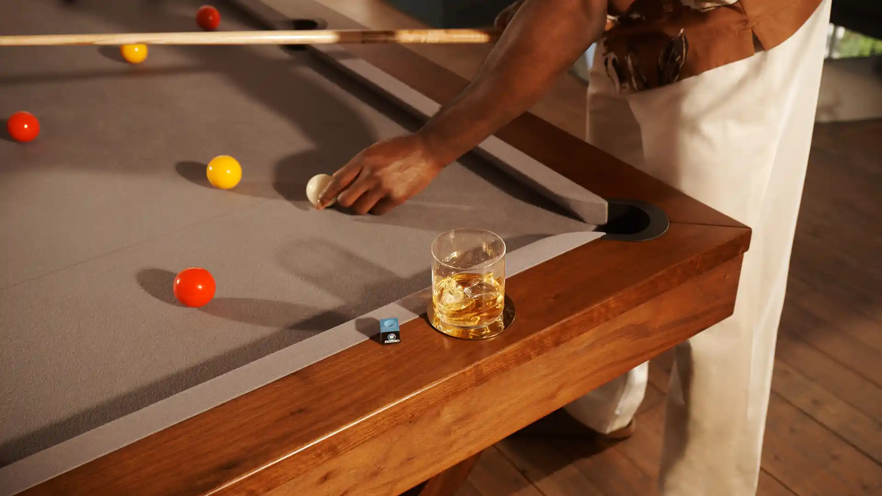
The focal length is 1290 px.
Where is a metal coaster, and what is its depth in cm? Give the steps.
Location: (474, 331)
Opposite edges: (432, 326), (513, 321)
Size in the image = sqrt((513 - 432)^2 + (326 - 321)^2) = 81 px
True size: about 9.3 cm
Depth = focal length * true size / size in the image = 1290 * 9.3 / 81 = 148.1 cm
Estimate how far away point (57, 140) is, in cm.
196.6
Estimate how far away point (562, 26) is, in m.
1.753
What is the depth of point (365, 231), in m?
1.684
